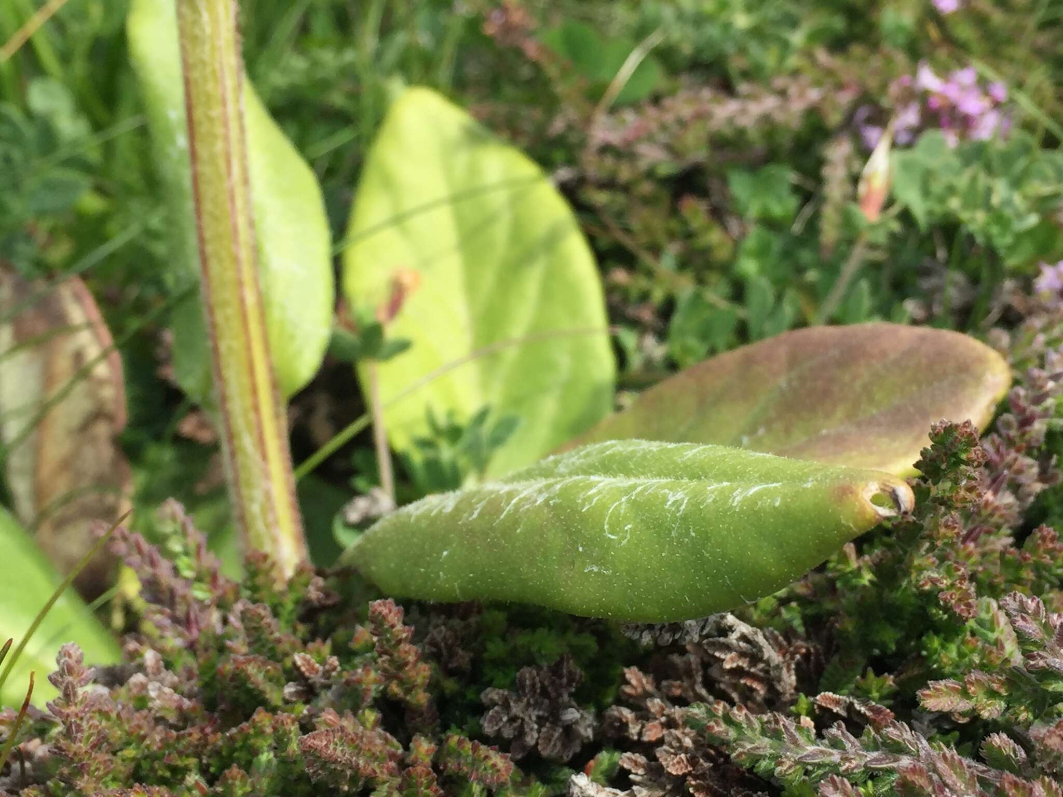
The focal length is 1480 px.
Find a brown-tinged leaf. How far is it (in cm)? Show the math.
Pixel: (823, 396)
Endpoints: (564, 448), (1008, 378)
Span in pixels = sqrt((1008 - 564)^2 + (448 - 378)^2) = 449 px
True span: about 3.6 cm
Distance = focal length * true span / span in pixels = 1480 * 3.6 / 449 = 11.9 cm
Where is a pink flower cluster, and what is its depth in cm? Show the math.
Pixel: (942, 107)
Endpoints: (857, 114), (1006, 101)
Span in pixels = sqrt((1006 - 857)^2 + (114 - 101)^2) = 150 px
True span: about 1.5 cm
Distance = focal length * true span / span in pixels = 1480 * 1.5 / 150 = 14.8 cm
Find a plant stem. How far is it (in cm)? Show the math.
Pixel: (381, 435)
Endpoints: (370, 362), (392, 503)
Span in pixels = sqrt((392 - 370)^2 + (503 - 362)^2) = 143 px
True span: about 1.3 cm
Distance = focal length * true span / span in pixels = 1480 * 1.3 / 143 = 13.5 cm
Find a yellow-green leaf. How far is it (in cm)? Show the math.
Pixel: (477, 283)
Endpoints: (397, 98), (550, 449)
Span in pixels = sqrt((550 - 397)^2 + (449 - 98)^2) = 383 px
True span: about 3.9 cm
Distance = focal length * true span / span in pixels = 1480 * 3.9 / 383 = 15.1 cm
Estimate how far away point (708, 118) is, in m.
0.16
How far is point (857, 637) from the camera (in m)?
0.11
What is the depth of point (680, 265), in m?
0.15
